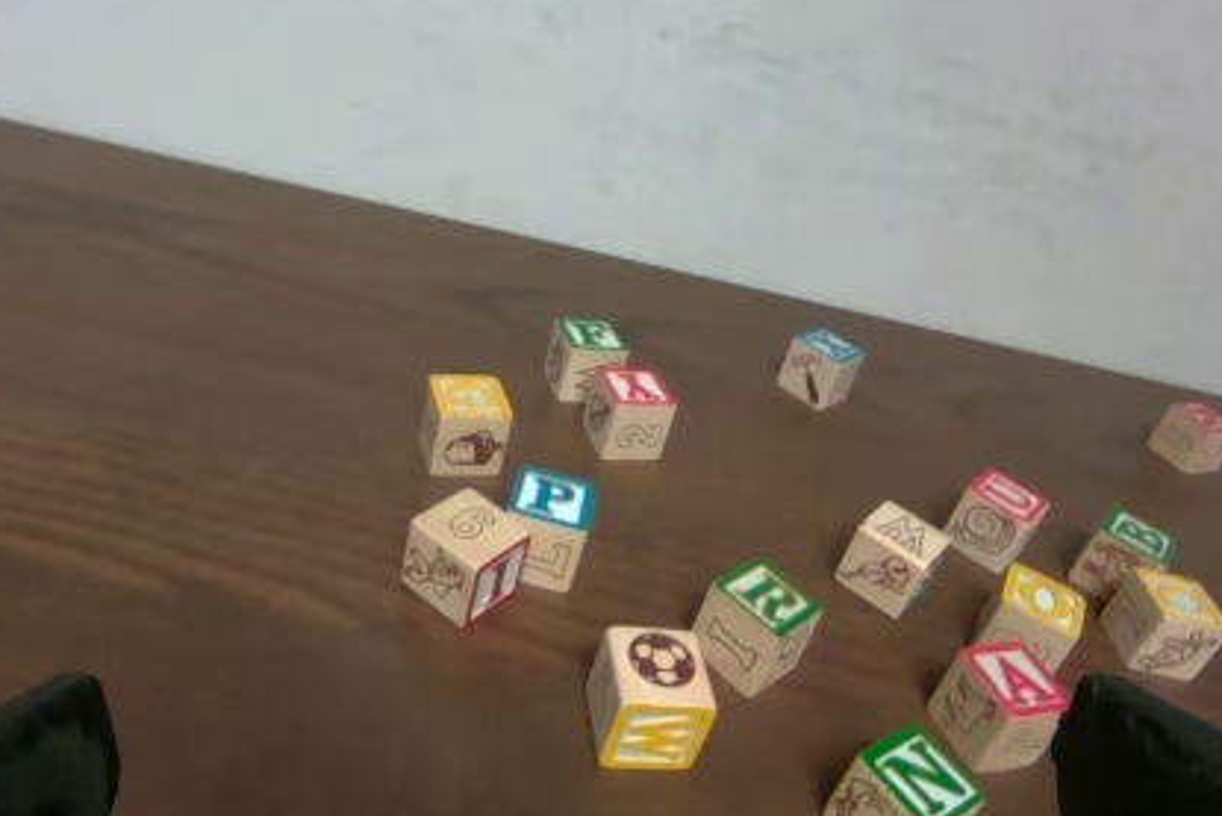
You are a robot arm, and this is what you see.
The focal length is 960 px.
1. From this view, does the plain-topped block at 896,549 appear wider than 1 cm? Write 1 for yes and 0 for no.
1
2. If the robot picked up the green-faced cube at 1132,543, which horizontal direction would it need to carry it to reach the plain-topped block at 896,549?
left
